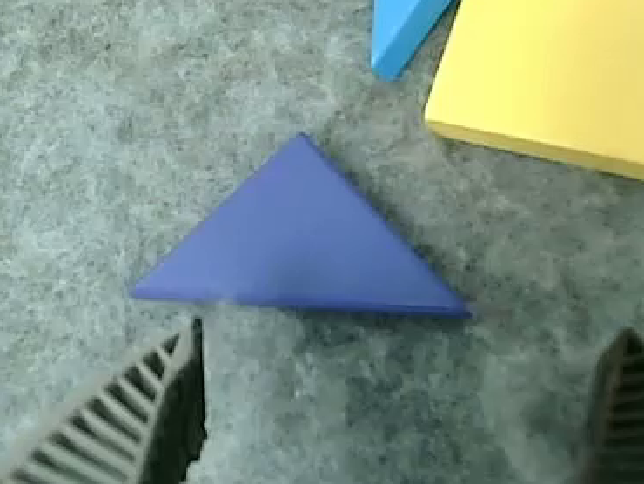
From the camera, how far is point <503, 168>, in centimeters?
about 15.2 cm
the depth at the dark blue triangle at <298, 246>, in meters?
about 0.148 m
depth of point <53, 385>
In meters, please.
about 0.168 m
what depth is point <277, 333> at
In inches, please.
about 6.1 in
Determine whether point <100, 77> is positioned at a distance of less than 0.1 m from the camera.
nope
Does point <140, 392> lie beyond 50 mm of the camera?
yep
